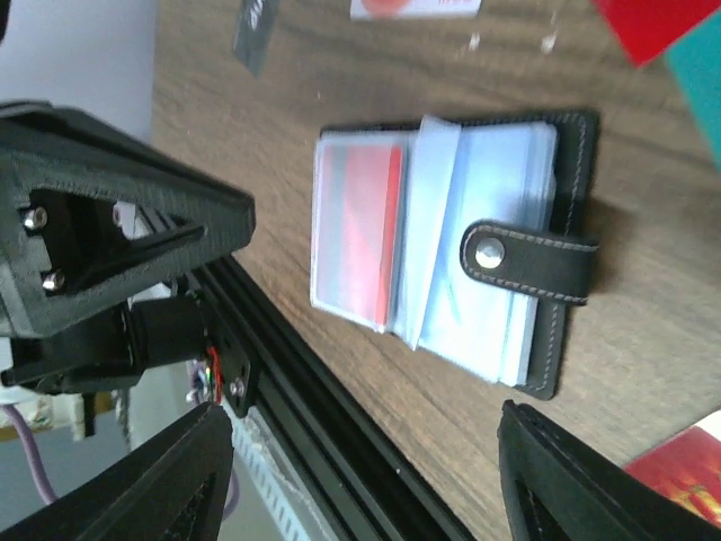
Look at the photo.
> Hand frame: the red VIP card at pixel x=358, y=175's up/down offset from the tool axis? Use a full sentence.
Aligning the fingers with the red VIP card at pixel x=358, y=175, as seen in the wrist camera, takes a vertical move of 0.9 in up.
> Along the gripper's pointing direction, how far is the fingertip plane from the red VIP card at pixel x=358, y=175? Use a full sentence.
The along-axis distance from the fingertips to the red VIP card at pixel x=358, y=175 works out to 5.7 in.
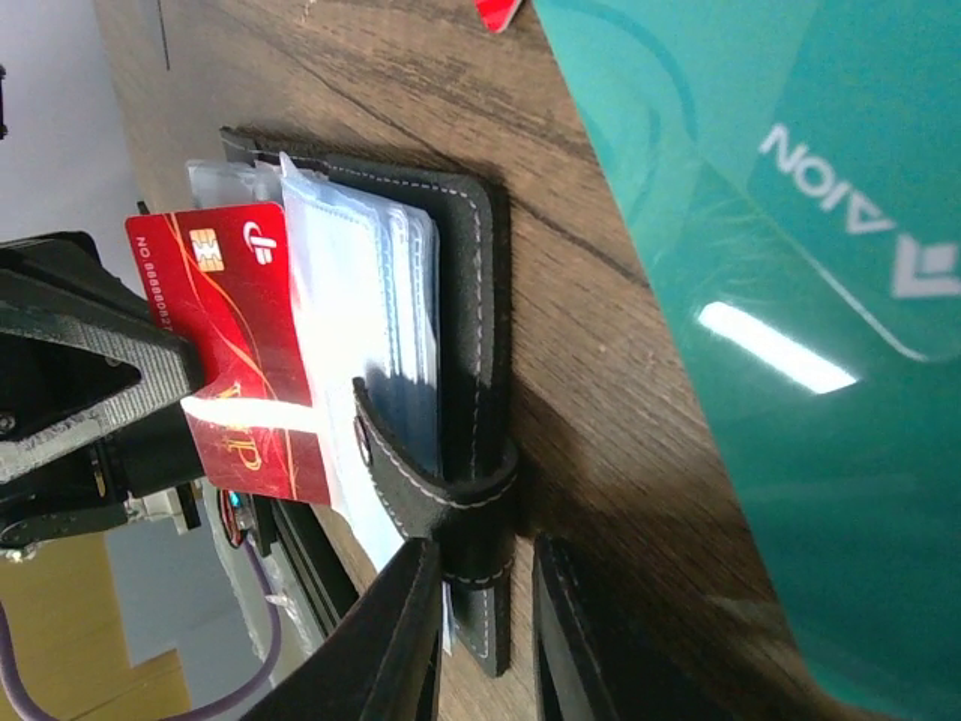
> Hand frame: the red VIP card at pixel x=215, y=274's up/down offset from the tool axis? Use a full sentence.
Aligning the fingers with the red VIP card at pixel x=215, y=274, as seen in the wrist camera, takes a vertical move of 1.0 in up.
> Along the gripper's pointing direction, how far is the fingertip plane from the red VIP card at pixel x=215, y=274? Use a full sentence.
The along-axis distance from the fingertips to the red VIP card at pixel x=215, y=274 works out to 3.1 in.
